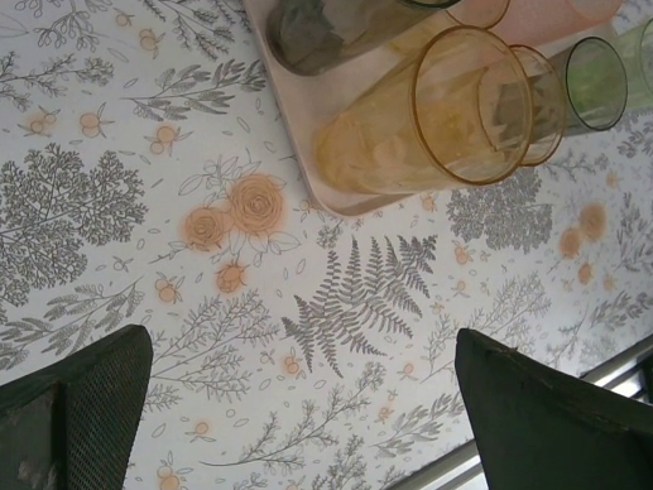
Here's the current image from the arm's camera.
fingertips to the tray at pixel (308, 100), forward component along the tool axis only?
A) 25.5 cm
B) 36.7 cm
A
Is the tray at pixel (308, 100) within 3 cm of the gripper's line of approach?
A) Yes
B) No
B
